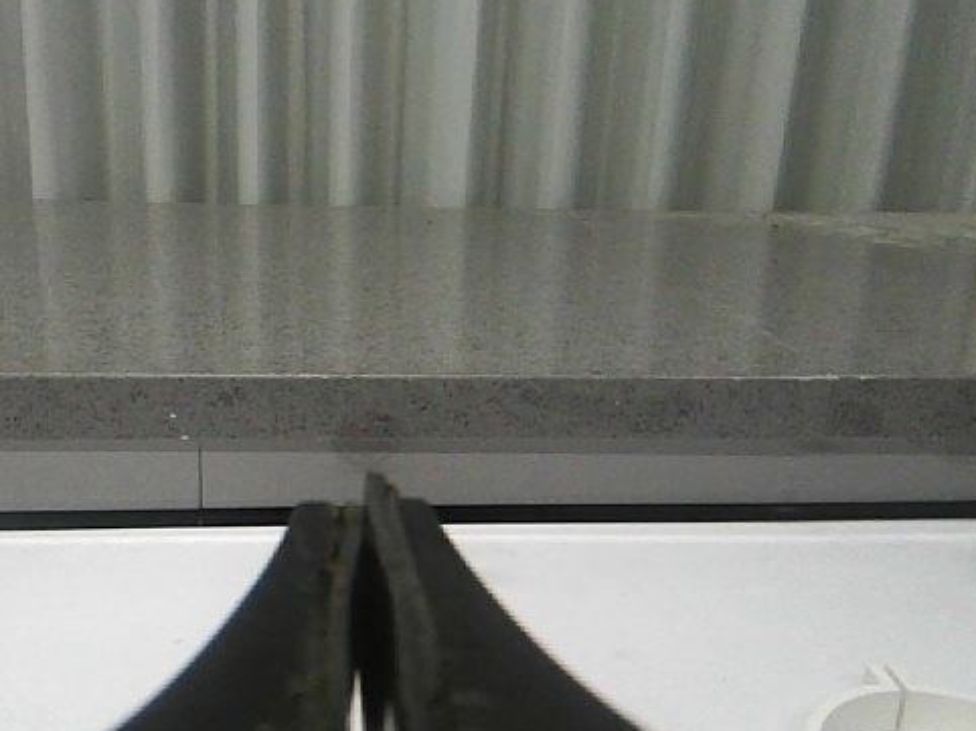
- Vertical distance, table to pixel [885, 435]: 6 cm
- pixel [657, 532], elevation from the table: 0 cm
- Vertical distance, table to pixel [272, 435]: 6 cm
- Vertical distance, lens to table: 28 cm
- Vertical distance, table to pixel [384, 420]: 7 cm
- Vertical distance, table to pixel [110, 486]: 2 cm
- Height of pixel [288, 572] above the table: 22 cm
